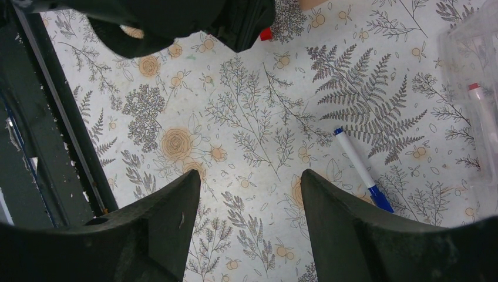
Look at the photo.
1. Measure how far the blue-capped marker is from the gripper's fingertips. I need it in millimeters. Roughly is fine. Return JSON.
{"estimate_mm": 182}
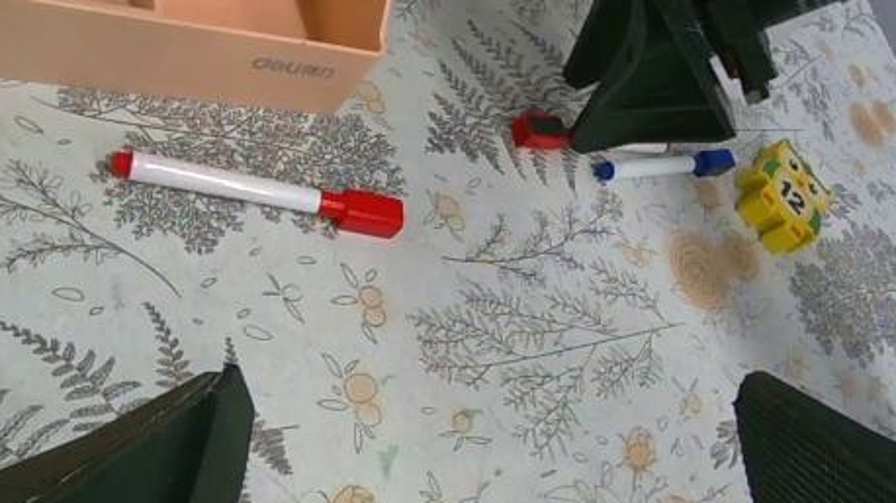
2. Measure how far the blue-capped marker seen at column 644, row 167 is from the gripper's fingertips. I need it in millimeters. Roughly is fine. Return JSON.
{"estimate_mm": 311}
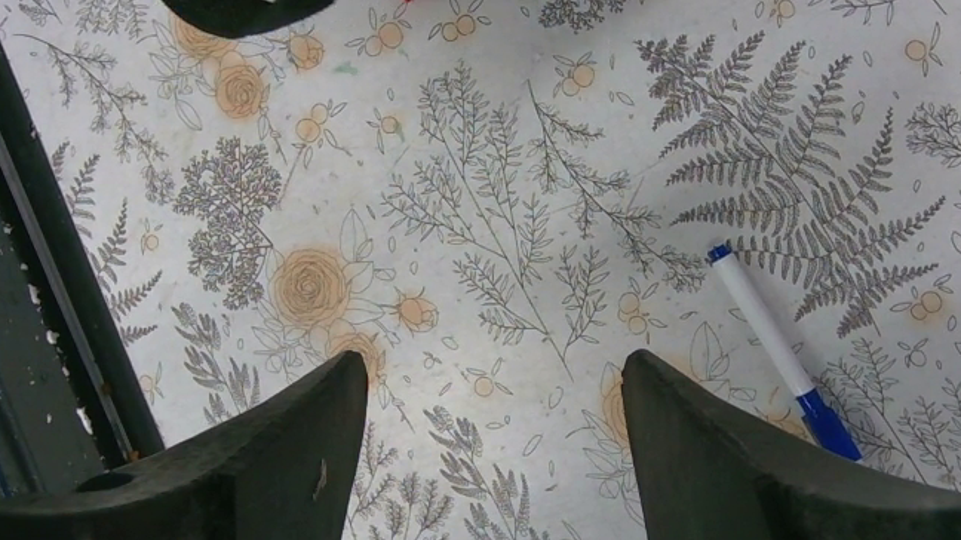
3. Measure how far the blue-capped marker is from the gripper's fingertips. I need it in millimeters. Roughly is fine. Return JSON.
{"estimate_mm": 183}
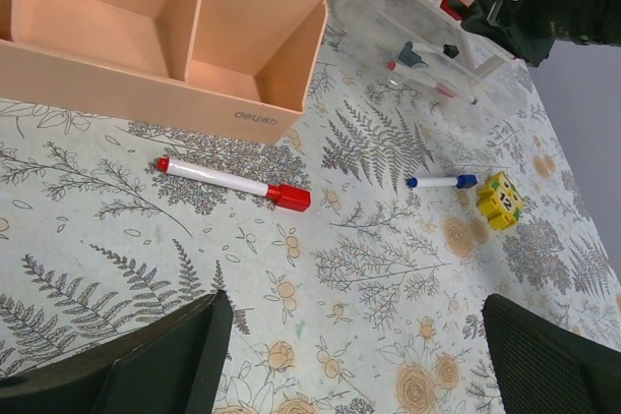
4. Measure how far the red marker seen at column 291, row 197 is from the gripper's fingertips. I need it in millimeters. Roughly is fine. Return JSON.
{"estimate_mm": 177}
